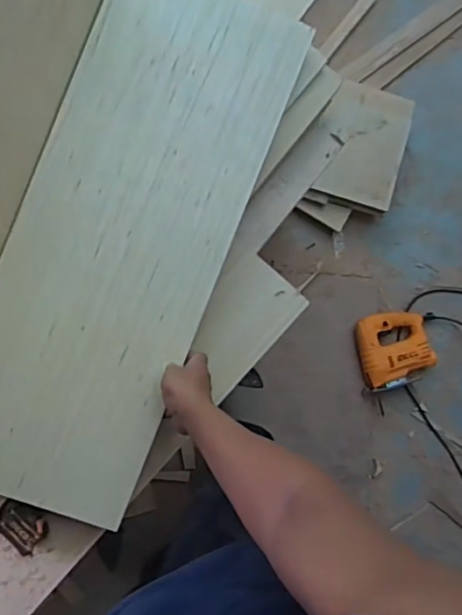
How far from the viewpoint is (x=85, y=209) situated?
0.79 metres

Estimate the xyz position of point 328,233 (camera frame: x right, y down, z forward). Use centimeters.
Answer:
(24.6, -18.1, 141.4)

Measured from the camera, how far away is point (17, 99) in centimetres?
69.1

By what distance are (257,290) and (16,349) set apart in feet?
1.23

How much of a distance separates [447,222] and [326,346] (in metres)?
0.44

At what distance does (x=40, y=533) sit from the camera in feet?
2.72

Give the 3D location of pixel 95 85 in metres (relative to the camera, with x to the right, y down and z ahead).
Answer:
(-0.182, -0.298, 0.792)

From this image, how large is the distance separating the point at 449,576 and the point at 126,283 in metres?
1.20

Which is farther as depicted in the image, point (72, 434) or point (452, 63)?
point (452, 63)

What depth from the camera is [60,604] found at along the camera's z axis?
130.4 cm

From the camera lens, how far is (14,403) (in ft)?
2.51

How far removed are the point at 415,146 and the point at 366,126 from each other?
21.3 cm

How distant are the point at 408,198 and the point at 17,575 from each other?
1241 millimetres

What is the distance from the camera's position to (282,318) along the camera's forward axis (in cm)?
90.2

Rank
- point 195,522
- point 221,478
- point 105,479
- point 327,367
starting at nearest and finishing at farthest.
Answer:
1. point 221,478
2. point 105,479
3. point 195,522
4. point 327,367

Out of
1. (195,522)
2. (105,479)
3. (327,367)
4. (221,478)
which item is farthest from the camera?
(327,367)

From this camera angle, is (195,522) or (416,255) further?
(416,255)

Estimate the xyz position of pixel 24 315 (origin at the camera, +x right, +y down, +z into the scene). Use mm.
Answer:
(-282, 14, 776)

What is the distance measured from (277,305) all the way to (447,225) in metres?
0.72

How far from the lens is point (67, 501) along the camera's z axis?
76.4 cm

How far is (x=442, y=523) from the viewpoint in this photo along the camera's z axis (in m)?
1.45

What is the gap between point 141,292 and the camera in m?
0.79

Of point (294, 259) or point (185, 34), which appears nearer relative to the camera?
point (185, 34)
